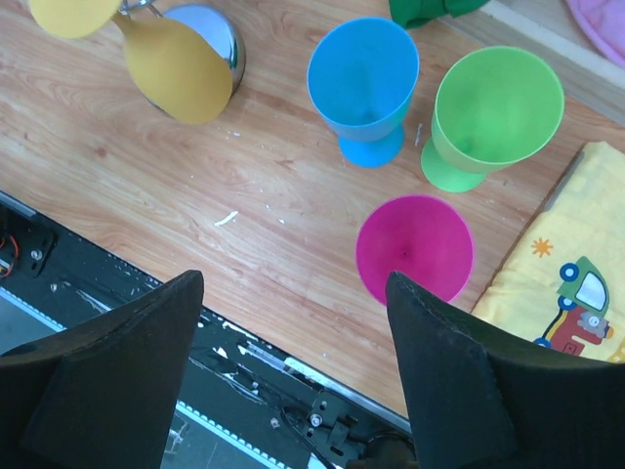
Input: What is the current distance between the fingertips and the pink cup seen at (x=415, y=234) in cm?
Output: approx. 20.8 centimeters
Input: What's the lateral misalignment of the yellow printed cloth seen at (x=557, y=293) relative to the jaws in cm?
Output: 25.6 centimeters right
Input: If the hand keeps moving straight where it points, how far until the fingertips are level with the yellow printed cloth seen at (x=557, y=293) in cm?
Output: approx. 11.7 centimeters
